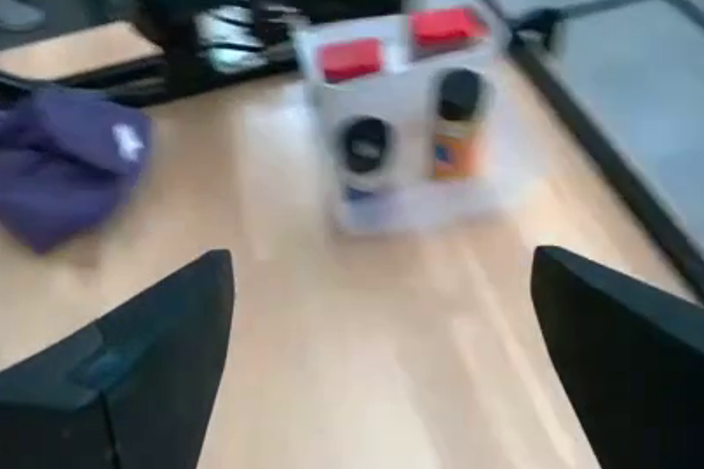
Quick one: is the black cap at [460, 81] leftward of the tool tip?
no
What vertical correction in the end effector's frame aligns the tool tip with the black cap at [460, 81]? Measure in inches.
Move the gripper 1.5in down.
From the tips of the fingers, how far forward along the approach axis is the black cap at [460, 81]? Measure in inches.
Still 15.7in.
